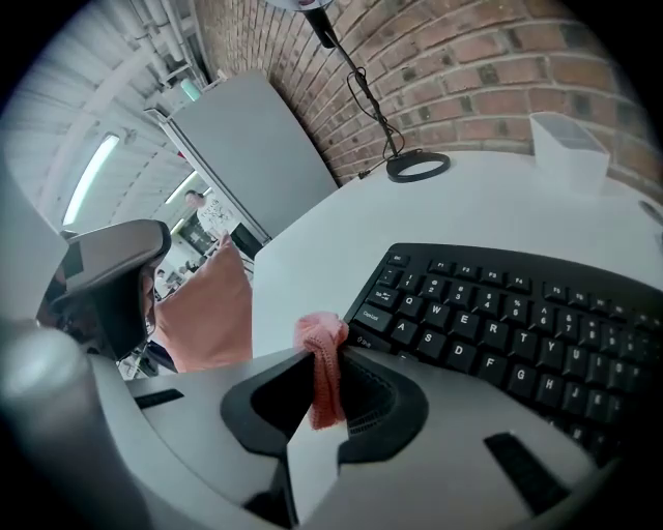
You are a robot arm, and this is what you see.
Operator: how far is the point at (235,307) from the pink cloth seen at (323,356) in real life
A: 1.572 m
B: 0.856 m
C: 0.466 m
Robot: C
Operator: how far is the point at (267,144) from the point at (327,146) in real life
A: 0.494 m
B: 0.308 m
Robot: B
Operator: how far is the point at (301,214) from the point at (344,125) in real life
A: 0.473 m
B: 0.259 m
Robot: A
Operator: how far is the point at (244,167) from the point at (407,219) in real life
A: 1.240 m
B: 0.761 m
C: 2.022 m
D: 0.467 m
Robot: B
